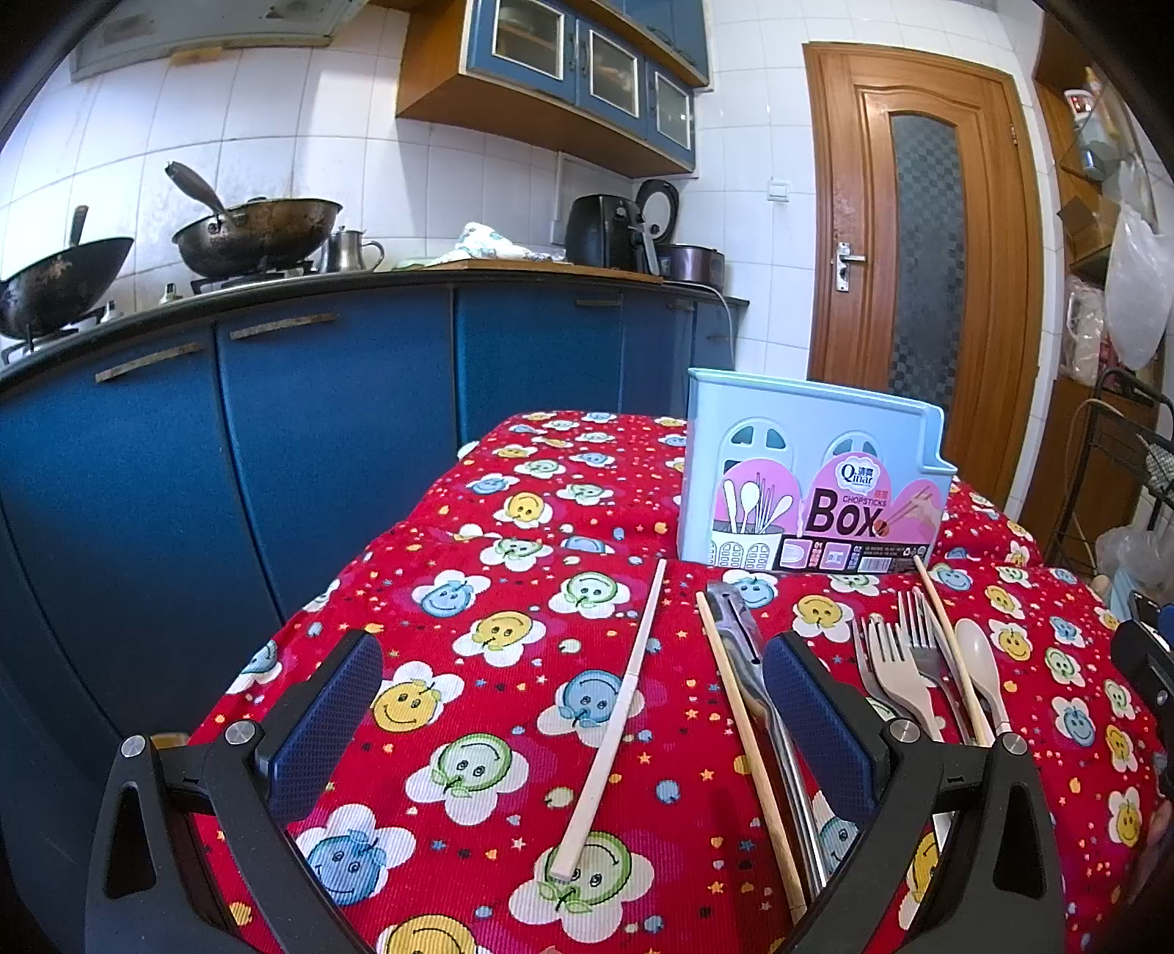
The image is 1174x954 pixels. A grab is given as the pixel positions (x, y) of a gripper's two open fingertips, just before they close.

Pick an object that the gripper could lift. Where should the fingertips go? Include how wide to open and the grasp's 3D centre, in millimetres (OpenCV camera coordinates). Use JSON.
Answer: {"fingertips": [[597, 678], [663, 691]], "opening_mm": 28, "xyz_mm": [21, 74, 172]}

